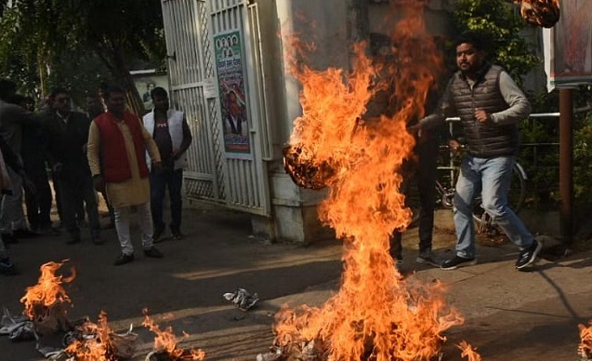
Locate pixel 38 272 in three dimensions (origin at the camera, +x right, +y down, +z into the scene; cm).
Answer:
(-286, 102, 755)

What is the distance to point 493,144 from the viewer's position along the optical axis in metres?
6.06

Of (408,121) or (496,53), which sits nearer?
(408,121)

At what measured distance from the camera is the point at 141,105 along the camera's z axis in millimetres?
12625

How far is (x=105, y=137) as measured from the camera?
290 inches

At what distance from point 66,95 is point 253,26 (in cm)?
312

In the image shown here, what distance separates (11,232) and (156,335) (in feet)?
16.6

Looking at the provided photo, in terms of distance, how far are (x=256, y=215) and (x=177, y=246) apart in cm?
106

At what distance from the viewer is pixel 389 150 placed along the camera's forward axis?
505 cm

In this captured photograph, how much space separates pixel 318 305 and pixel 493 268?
185cm

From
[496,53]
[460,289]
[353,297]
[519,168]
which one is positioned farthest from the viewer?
[496,53]

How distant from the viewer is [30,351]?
17.0 feet

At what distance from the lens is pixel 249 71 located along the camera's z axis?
798 centimetres

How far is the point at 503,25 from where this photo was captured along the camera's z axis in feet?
32.2

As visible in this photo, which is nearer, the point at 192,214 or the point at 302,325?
the point at 302,325

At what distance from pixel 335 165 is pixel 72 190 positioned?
18.0 ft

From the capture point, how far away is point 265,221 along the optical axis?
27.1 feet

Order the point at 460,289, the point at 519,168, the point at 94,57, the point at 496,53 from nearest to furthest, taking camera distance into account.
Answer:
the point at 460,289 → the point at 519,168 → the point at 496,53 → the point at 94,57

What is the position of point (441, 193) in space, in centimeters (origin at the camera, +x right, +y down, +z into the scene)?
(183, 16, 844)

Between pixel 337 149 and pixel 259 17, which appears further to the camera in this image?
pixel 259 17

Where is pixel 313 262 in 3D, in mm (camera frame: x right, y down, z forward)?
(186, 865, 7096)

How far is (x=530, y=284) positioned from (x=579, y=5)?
305cm

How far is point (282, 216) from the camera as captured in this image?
802cm
